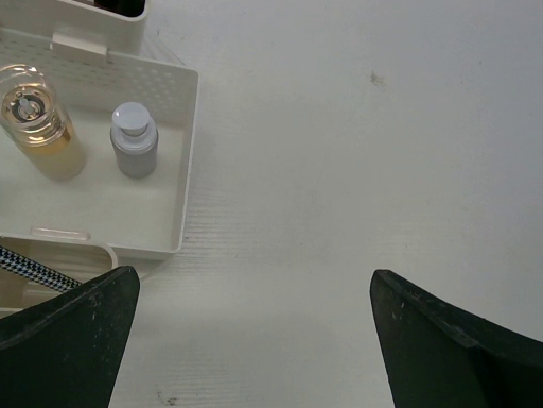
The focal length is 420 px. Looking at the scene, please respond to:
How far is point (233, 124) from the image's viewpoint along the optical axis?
37.5 cm

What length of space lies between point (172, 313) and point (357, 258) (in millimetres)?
174

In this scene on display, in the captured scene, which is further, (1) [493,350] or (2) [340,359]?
(2) [340,359]

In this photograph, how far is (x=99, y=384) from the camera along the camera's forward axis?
11.4 centimetres

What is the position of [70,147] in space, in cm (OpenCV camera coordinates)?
(-13.2, -3.7, 27.2)

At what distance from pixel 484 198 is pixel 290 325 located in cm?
25.2

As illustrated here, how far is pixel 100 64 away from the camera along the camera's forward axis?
0.259 meters

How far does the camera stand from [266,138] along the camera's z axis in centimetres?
38.1

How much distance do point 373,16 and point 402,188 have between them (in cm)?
18.3

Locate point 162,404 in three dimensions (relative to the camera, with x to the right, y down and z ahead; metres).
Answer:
(-0.085, 0.157, 0.314)

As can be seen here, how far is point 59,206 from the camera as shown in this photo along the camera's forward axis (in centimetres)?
31.7

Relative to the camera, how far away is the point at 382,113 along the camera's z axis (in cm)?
42.2

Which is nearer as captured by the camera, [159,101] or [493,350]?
[493,350]

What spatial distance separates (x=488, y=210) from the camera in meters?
0.438

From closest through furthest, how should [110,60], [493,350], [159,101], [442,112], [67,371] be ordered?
1. [493,350]
2. [67,371]
3. [110,60]
4. [159,101]
5. [442,112]

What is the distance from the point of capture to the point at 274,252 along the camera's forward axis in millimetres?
363

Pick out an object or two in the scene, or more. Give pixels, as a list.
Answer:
- tray [176,180]

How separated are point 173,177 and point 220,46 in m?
0.132
